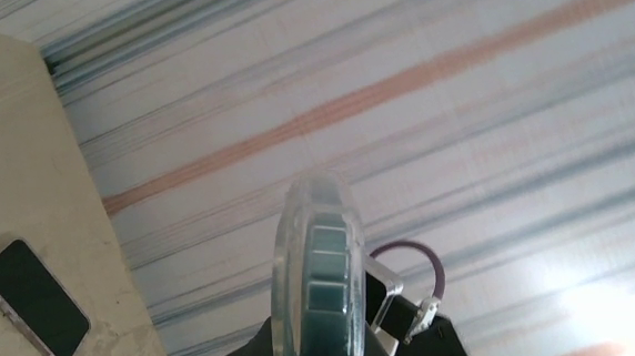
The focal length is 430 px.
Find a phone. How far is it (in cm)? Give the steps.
Position in the image: (16, 278)
Edges: (14, 324), (60, 284)
Span in pixels = √((60 - 14)² + (324 - 284)²) = 61 px
Actual span ≈ 7.2 cm
Distance = focal length × actual span / span in pixels = 430 × 7.2 / 61 = 50.8 cm
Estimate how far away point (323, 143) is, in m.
0.716
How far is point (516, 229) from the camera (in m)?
0.697
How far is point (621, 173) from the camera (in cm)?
67.3
